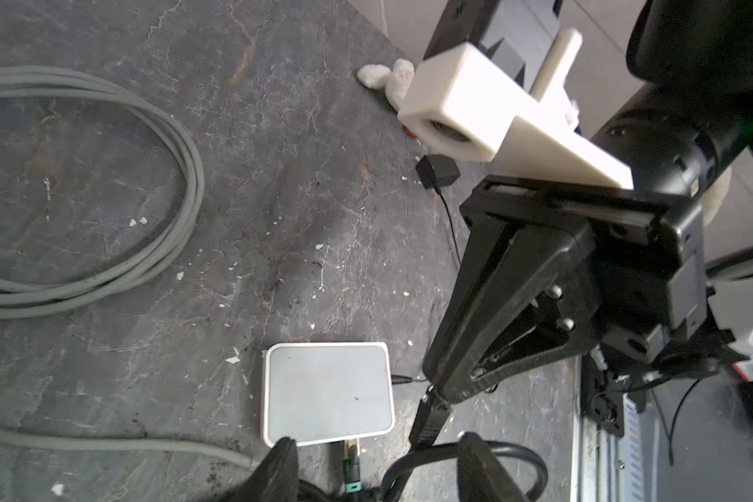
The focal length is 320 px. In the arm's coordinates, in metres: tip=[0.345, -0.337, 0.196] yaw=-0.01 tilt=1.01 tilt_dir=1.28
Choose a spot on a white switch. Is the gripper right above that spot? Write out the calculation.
White switch: pixel (326, 387)
Going straight down, the gripper lands at: (275, 459)
Error right in the image ≈ 0.030 m
Error up in the image ≈ 0.047 m
Image right, in the arm's axes = (cos(yaw), sin(yaw)) = (cos(-0.01), sin(-0.01)) = (1.000, -0.010)
Image up, in the arm's axes = (-sin(yaw), cos(yaw)) = (0.010, 1.000)
Move = error right · image right + error up · image up = 0.030 · (1.000, -0.010) + 0.047 · (0.010, 1.000) = (0.030, 0.047) m
Target = tip + move = (0.345, -0.337) + (0.030, 0.047) = (0.375, -0.290) m
Length of the move = √(0.030² + 0.047²) = 0.056 m
Lined up (within 0.02 m)? 0.056 ≥ 0.02, so no
